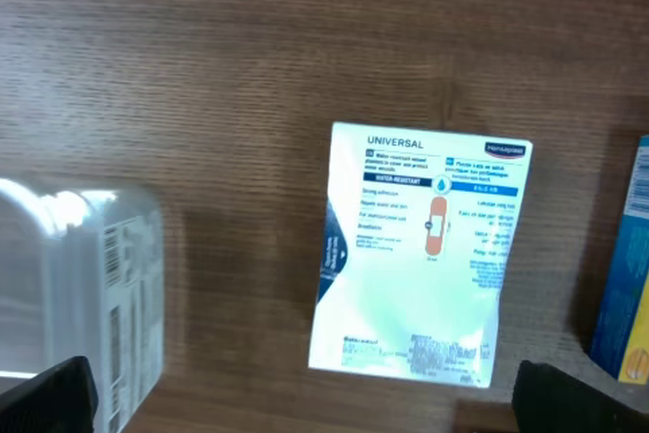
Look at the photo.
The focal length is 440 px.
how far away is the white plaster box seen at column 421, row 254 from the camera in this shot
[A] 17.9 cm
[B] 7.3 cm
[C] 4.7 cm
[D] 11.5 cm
A
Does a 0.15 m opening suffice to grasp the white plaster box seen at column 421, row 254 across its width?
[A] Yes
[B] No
A
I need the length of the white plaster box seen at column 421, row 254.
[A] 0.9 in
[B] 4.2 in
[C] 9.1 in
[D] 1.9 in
B
